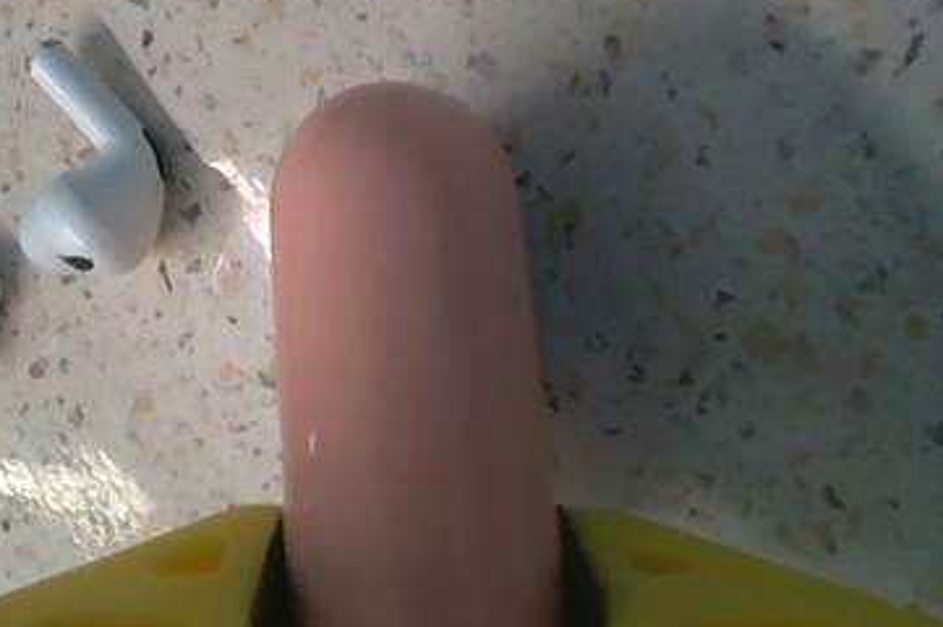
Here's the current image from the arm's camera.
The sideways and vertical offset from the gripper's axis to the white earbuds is 4.2 centimetres to the left and 1.3 centimetres up.
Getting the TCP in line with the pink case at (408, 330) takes 0.2 centimetres to the left and 2.8 centimetres up.
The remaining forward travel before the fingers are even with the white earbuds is 4.6 centimetres.
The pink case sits 7.7 centimetres from the camera.
